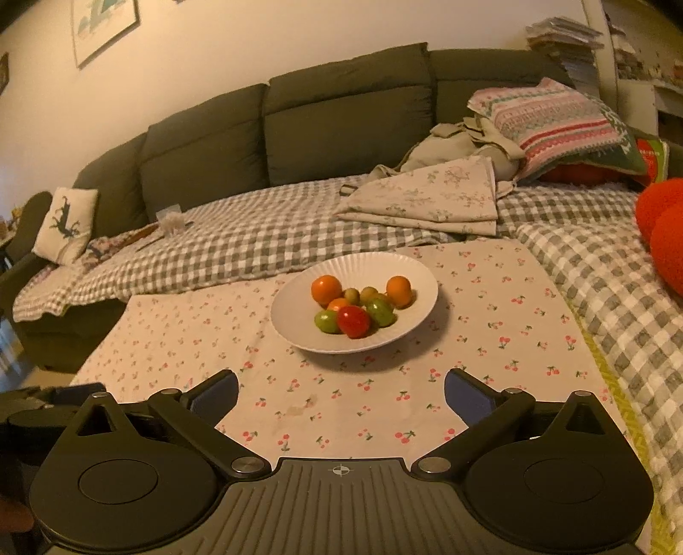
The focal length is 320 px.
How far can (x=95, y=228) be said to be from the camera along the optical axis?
111.0 cm

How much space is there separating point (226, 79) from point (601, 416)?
4.879 feet

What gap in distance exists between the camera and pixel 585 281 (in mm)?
301

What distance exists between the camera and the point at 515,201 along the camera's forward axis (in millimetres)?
523

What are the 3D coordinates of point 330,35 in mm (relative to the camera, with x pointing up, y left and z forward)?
(1027, 49, 952)

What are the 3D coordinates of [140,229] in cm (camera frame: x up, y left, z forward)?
(26.9, 82.8, 109.2)

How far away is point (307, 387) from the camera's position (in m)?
0.340

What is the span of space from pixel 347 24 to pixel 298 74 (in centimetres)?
31.9

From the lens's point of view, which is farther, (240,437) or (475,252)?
(475,252)

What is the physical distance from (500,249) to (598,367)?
9.98 inches

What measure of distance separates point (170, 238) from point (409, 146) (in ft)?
2.423

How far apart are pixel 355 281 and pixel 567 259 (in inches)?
11.99

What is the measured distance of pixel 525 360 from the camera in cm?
28.5

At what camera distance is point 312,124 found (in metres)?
0.944

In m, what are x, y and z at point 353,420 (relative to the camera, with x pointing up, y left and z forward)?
(-0.119, -0.010, 0.287)

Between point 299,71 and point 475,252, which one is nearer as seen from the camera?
point 475,252

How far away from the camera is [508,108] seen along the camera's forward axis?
1.882 feet

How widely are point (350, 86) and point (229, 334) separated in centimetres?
87.9

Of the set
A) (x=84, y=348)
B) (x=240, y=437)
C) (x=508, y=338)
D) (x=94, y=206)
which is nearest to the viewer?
(x=240, y=437)

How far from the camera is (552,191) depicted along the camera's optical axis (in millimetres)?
529

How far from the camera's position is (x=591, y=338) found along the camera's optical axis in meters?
0.260

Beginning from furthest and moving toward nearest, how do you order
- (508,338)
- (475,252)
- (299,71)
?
(299,71), (475,252), (508,338)

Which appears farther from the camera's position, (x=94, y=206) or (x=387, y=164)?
(x=94, y=206)
